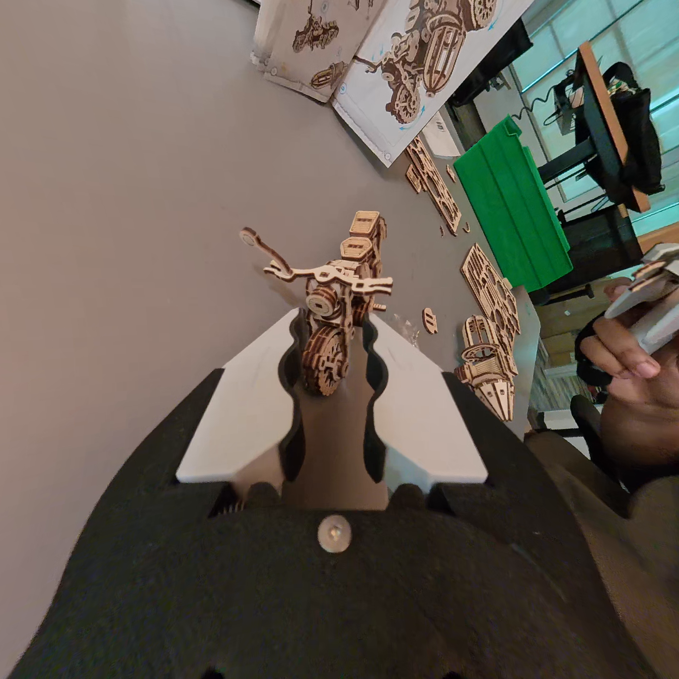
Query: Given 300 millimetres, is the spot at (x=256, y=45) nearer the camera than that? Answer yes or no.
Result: yes
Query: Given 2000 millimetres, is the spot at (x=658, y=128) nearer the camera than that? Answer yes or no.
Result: no
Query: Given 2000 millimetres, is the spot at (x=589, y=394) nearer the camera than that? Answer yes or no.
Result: no
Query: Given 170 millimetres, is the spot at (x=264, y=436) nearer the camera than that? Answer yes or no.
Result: yes
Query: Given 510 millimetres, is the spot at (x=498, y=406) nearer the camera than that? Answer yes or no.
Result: yes
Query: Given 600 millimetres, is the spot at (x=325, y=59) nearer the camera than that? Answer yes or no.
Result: yes
